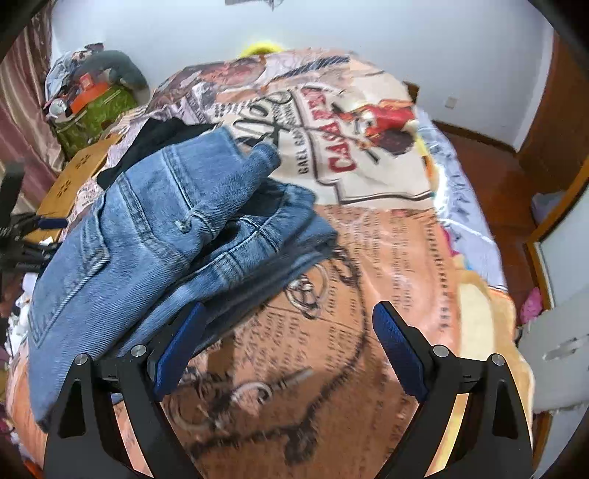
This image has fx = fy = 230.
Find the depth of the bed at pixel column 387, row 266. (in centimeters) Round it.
22 centimetres
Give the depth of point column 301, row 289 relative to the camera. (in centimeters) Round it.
18 centimetres
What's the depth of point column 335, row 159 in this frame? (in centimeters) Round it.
28 centimetres
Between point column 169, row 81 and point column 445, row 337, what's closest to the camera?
point column 445, row 337
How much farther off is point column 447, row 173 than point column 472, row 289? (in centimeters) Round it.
11 centimetres
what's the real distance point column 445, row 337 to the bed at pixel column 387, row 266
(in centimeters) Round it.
10 centimetres
